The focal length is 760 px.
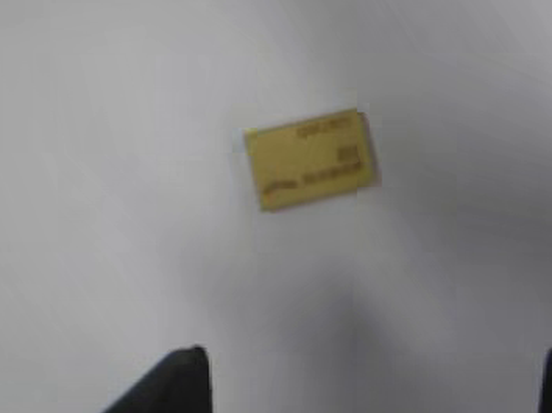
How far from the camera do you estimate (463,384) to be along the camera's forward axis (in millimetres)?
219

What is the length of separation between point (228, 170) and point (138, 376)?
0.063 metres

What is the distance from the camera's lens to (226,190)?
8.64 inches

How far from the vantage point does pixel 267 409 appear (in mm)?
221

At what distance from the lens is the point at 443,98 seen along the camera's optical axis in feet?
0.706

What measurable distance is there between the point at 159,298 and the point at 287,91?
0.069 metres

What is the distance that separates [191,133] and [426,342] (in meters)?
0.090

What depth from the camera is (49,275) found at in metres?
0.223

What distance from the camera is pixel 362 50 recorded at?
216 mm

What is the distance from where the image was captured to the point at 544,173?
0.215 m

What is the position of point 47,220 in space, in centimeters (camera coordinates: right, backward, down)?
(-6.3, -22.2, 0.4)

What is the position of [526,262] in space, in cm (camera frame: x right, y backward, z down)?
(7.2, -21.6, 1.6)

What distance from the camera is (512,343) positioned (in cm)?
21.7

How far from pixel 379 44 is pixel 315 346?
8.8 centimetres

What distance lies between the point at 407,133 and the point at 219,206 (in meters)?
0.058

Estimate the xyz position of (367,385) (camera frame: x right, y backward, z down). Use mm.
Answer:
(26, -220, 52)

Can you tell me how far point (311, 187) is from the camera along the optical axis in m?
0.209

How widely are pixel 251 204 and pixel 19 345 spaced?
0.075 meters
